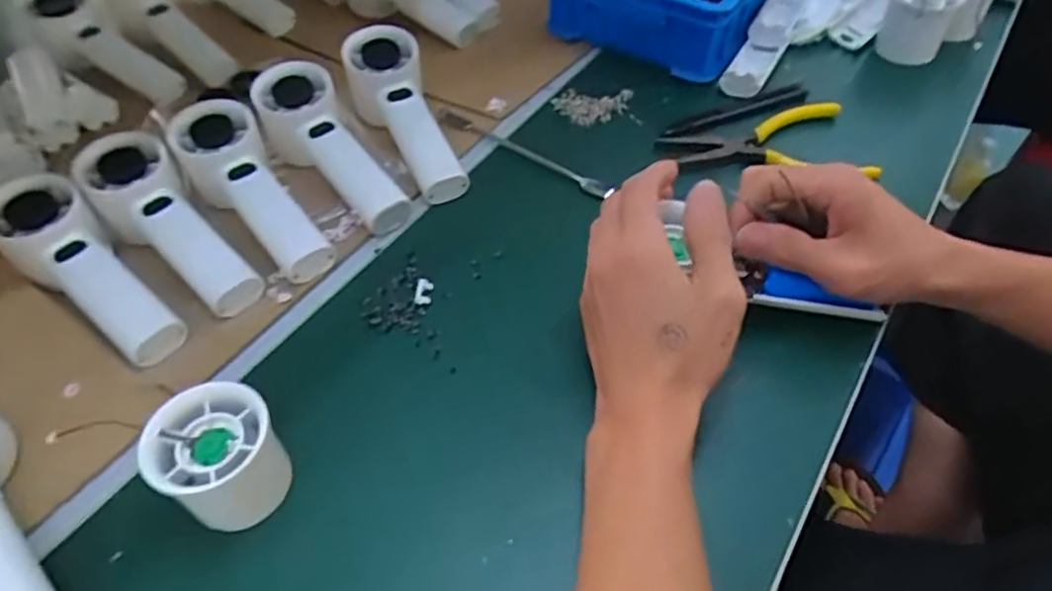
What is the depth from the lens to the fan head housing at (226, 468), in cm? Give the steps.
Edge pixels: (137, 458), (290, 459)
True size parallel to the image plane: about 7.5 cm
Apparent size = sqrt((290 - 137)^2 + (459 - 458)^2) = 153 px
Focal length: about 670 px
Distance from the camera = focal length * true size / apparent size = 670 * 7.5 / 153 = 32.8 cm
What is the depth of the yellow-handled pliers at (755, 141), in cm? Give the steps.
Edge pixels: (679, 157), (882, 172)
True size parallel to the image plane: about 15.6 cm
Apparent size = sqrt((882 - 679)^2 + (172 - 157)^2) = 204 px
Distance from the camera = focal length * true size / apparent size = 670 * 15.6 / 204 = 51.2 cm
